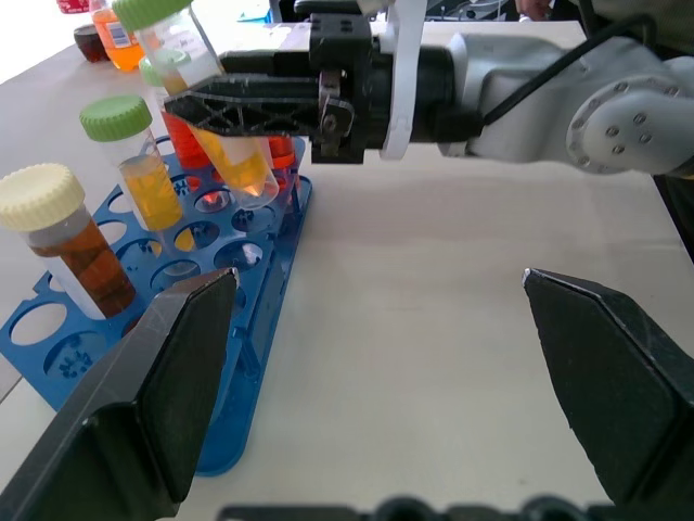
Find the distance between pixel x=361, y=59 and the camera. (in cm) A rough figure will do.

18 centimetres

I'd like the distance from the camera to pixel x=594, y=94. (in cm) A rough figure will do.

20 centimetres

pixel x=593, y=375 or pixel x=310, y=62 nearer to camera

Pixel x=593, y=375

